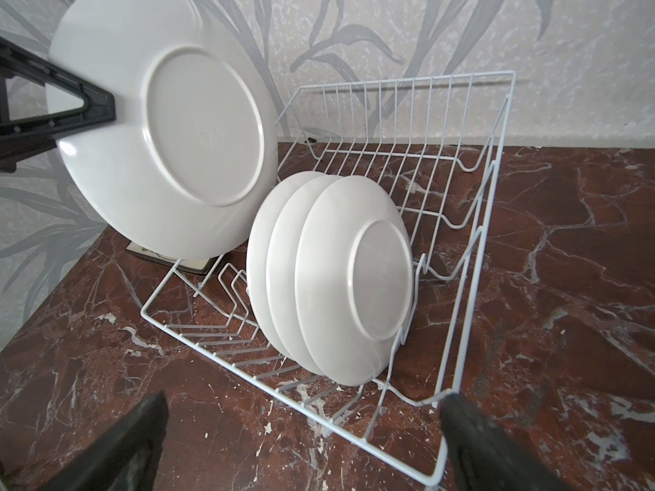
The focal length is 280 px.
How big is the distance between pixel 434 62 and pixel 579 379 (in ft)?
1.43

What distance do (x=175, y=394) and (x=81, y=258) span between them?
0.46 m

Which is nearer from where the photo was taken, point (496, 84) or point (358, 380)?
point (358, 380)

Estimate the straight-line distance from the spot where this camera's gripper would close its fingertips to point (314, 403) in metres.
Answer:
0.27

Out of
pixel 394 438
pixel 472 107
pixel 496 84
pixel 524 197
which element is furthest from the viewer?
pixel 472 107

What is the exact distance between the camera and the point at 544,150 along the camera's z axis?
456mm

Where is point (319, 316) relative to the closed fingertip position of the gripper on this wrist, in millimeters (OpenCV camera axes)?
(3, 4, 137)

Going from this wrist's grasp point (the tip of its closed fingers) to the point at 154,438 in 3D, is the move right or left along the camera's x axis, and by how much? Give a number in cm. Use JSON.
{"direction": "left", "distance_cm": 4.3}

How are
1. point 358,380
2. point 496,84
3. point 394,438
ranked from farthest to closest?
1. point 496,84
2. point 394,438
3. point 358,380

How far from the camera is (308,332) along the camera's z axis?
228 millimetres

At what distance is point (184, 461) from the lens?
317mm

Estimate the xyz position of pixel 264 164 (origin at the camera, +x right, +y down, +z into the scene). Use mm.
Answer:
(-64, -74, 267)

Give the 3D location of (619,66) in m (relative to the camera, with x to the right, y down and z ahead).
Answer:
(0.374, -0.217, 0.403)

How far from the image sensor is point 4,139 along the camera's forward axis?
12.7cm

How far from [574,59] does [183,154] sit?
1.686ft

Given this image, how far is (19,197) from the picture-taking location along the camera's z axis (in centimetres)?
52.4

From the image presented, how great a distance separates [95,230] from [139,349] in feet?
1.42

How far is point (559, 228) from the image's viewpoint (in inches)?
15.16

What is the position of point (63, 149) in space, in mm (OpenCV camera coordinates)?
(-161, -55, 152)

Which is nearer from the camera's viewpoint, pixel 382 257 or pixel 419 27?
pixel 382 257

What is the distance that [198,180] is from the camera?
21.4cm

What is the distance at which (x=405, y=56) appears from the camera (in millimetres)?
469

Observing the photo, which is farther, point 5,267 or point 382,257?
point 5,267

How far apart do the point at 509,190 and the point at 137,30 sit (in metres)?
0.47

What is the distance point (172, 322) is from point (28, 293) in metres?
0.44

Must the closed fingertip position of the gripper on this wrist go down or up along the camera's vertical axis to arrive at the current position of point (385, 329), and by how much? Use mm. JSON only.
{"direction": "down", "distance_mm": 28}

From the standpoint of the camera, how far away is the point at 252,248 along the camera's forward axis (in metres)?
0.24
